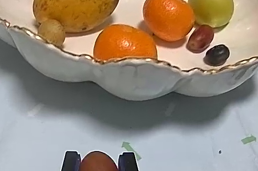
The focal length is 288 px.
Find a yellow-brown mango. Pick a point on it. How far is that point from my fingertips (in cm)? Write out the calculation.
Where the fingertips would meet: at (97, 163), depth ≈ 13.1 cm
Yellow-brown mango: at (77, 3), depth ≈ 22.3 cm
Forward = object depth - fingertip depth = 22.3 - 13.1 = 9.2 cm
Right of the fingertips ≈ -1.6 cm
Down from the fingertips ≈ -10.4 cm
Distance = √(forward² + right² + down²) = √(9.2² + (-1.6)² + (-10.4)²) = 14.0 cm
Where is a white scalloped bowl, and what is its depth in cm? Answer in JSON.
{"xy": [150, 84], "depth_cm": 14.9}
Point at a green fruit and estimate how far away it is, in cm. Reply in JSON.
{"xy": [211, 3], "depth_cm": 24.8}
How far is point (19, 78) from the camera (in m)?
0.214
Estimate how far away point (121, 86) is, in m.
0.156
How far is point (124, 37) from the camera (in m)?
0.189
